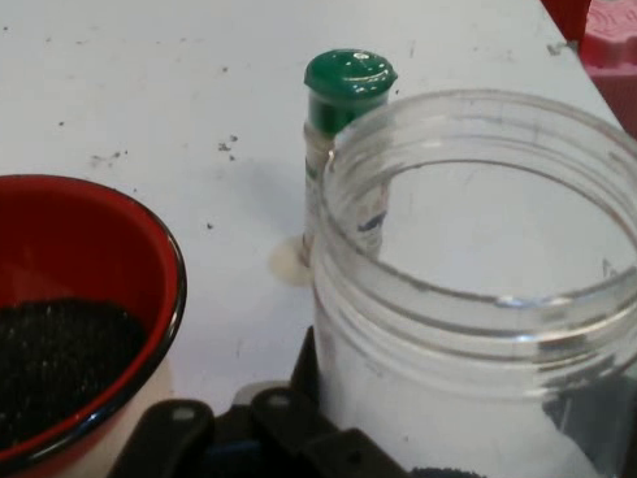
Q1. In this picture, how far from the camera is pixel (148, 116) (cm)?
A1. about 48.7 centimeters

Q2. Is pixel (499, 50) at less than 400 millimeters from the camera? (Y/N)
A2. N

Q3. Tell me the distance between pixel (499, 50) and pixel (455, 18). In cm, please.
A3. about 5.4 centimeters

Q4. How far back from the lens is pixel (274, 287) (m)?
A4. about 0.373 meters

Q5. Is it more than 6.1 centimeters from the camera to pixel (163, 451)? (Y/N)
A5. Y

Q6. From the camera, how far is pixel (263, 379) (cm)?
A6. about 33.1 centimeters

